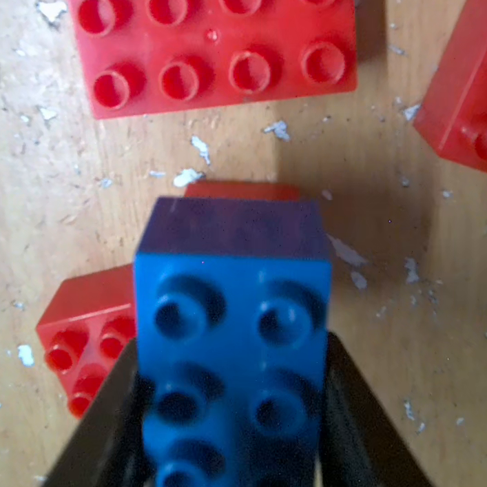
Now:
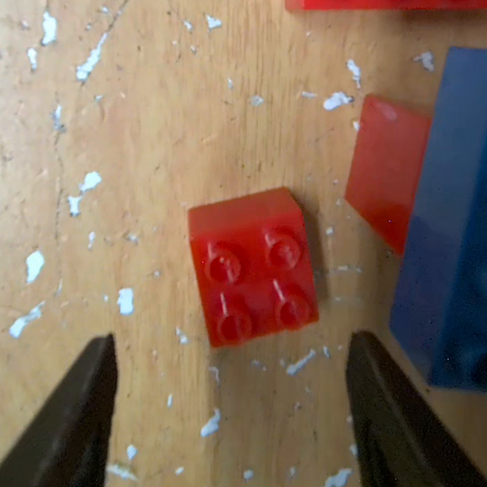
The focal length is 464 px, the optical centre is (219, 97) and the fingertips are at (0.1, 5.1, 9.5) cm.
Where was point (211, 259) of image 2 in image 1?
[54, 348]
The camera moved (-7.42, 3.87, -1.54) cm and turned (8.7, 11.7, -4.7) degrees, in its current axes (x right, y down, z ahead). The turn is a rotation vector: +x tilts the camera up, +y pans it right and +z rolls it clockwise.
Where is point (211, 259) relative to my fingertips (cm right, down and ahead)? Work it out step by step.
In image 1: (54, 348)
Lens distortion: small
With the camera's turn undone = (54, 348) rotated by (-8.7, -11.7, 4.7) degrees = (-118, 463)
Shift in x = -118 − 211 = -329 px
Pixels from centre = -118 − 219 = -337 px
Depth = (focal length × move right − pixels from centre × move ahead) ÷ shift = (464 × (-7.42) − (-337) × (-1.54)) ÷ (-329) = (-3442.88 − 518.98) ÷ (-329) = -3961.86 ÷ (-329) = 12.0 cm
Right of the camera ≈ -0.2 cm
Down from the camera ≈ 3.9 cm
Offset = (right, down, depth) − fingertips = (-0.2, 3.9, 12.0) − (0.1, 5.1, 9.5) = (-0.3, -1.2, 2.5) cm
Between the fingers? no
